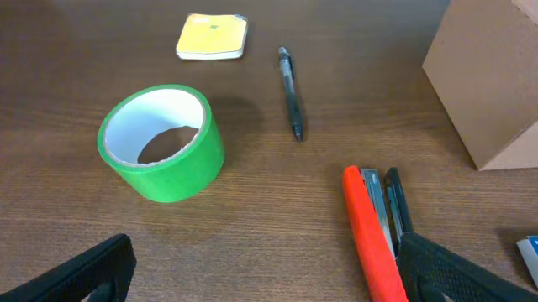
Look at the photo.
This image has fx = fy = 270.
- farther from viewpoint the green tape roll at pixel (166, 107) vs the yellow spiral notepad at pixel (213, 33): the yellow spiral notepad
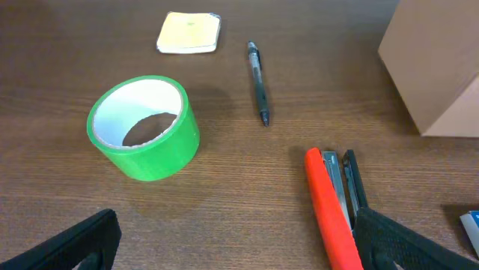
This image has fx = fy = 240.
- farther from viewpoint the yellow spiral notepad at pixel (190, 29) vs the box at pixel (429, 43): the yellow spiral notepad
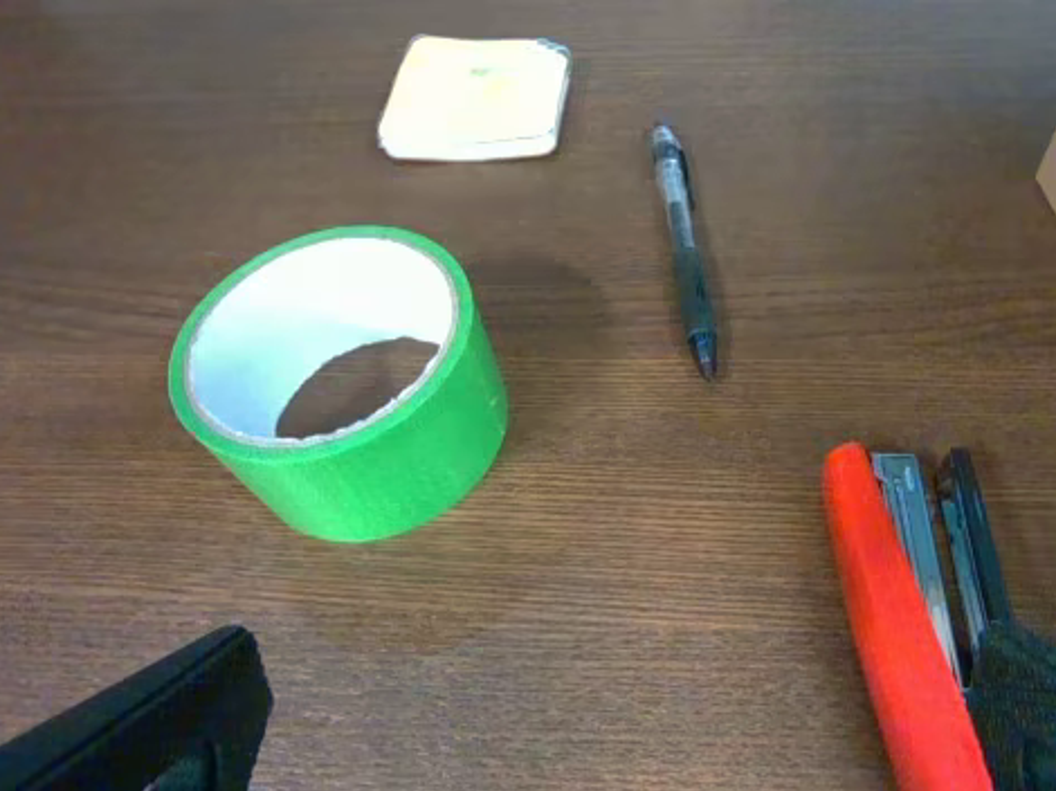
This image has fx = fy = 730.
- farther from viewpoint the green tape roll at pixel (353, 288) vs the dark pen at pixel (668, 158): the dark pen
